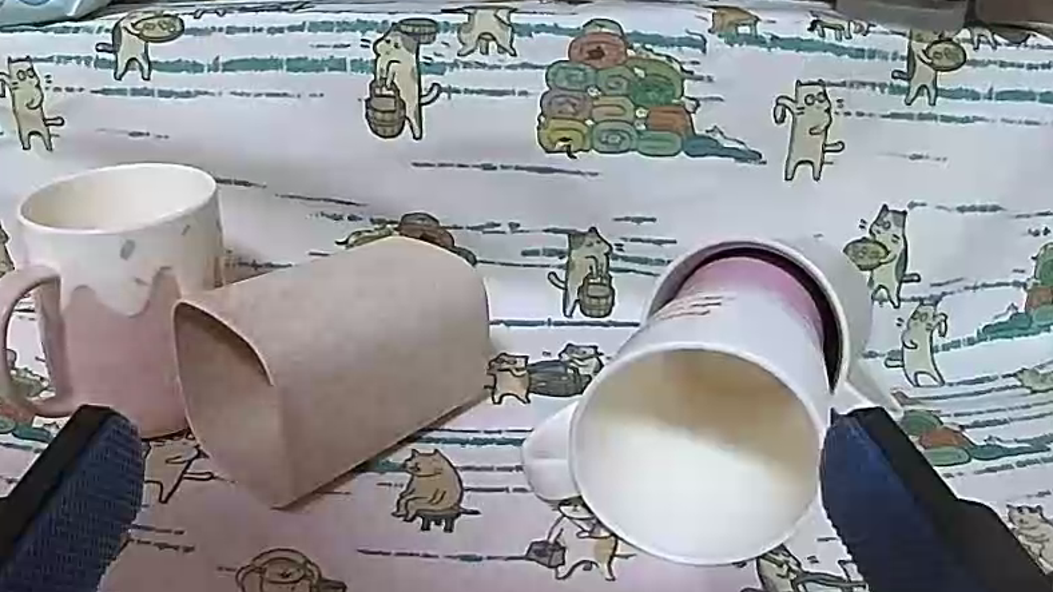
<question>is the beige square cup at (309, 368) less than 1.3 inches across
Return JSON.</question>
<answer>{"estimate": false}</answer>
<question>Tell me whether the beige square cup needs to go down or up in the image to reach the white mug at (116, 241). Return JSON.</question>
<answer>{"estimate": "up"}</answer>
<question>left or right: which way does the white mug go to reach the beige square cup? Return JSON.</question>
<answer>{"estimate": "right"}</answer>
